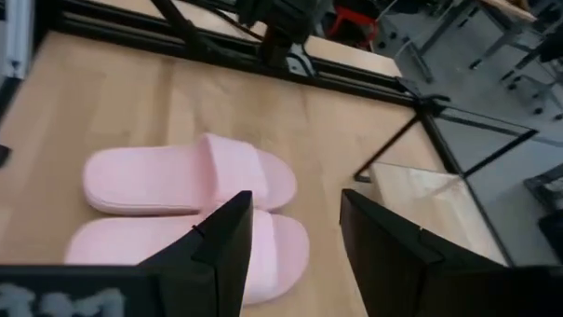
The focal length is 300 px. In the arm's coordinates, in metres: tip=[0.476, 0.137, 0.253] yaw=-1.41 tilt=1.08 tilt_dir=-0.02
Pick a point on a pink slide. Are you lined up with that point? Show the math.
Pink slide: pixel (146, 181)
Going straight down, the gripper lands: below the image
Error right in the image ≈ -0.079 m
Error up in the image ≈ 0.133 m
Image right, in the arm's axes = (cos(yaw), sin(yaw)) = (cos(-1.41), sin(-1.41)) = (0.160, -0.987)
Image up, in the arm's axes = (-sin(yaw), cos(yaw)) = (0.987, 0.160)
Move = error right × image right + error up × image up = -0.079 × (0.160, -0.987) + 0.133 × (0.987, 0.160) = (0.119, 0.099) m
Goal = tip + move = (0.476, 0.137) + (0.119, 0.099) = (0.595, 0.236) m
Length of the move = √(0.119² + 0.099²) = 0.155 m
Lined up (within 0.02 m)? 0.155 ≥ 0.02, so no
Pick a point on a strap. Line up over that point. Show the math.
Strap: pixel (239, 175)
Going straight down, the gripper lands: below the image
Error right in the image ≈ 0.021 m
Error up in the image ≈ 0.144 m
Image right, in the arm's axes = (cos(yaw), sin(yaw)) = (cos(-1.41), sin(-1.41)) = (0.160, -0.987)
Image up, in the arm's axes = (-sin(yaw), cos(yaw)) = (0.987, 0.160)
Move = error right × image right + error up × image up = 0.021 × (0.160, -0.987) + 0.144 × (0.987, 0.160) = (0.145, 0.002) m
Goal = tip + move = (0.476, 0.137) + (0.145, 0.002) = (0.621, 0.139) m
Length of the move = √(0.145² + 0.002²) = 0.145 m
Lined up already (within 0.02 m)? 0.145 ≥ 0.02, so no
